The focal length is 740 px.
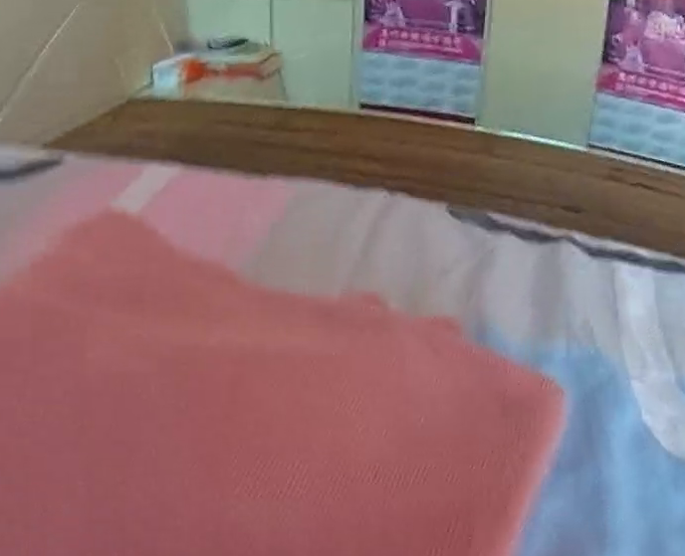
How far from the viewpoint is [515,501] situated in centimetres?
21.2

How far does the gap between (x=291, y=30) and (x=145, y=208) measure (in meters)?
2.188

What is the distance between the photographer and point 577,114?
2.341m

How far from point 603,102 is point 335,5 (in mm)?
924

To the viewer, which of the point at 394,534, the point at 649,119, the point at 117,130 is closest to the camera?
the point at 394,534

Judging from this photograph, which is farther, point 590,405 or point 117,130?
point 117,130

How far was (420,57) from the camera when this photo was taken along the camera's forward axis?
2.415 m

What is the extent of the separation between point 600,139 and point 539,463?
232.2 cm

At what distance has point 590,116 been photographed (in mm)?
2330

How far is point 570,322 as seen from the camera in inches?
14.11

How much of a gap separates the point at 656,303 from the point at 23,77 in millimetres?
1710

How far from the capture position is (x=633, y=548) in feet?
0.755

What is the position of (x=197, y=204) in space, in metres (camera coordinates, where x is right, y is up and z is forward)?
(-0.092, 0.049, 0.475)

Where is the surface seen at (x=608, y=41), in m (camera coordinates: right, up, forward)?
(0.833, 0.795, 2.212)

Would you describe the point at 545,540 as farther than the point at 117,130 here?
No

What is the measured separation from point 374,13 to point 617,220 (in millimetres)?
1255

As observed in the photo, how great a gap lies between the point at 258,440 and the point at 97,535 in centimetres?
5.2

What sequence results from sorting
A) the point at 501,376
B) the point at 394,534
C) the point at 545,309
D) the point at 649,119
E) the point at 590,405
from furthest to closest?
the point at 649,119 → the point at 545,309 → the point at 590,405 → the point at 501,376 → the point at 394,534

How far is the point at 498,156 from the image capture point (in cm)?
178.4

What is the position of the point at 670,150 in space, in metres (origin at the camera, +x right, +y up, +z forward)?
(1.070, 0.469, 2.297)

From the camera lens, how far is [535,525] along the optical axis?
0.750 ft

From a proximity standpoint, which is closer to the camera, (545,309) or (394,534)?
(394,534)

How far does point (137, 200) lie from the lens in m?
0.480
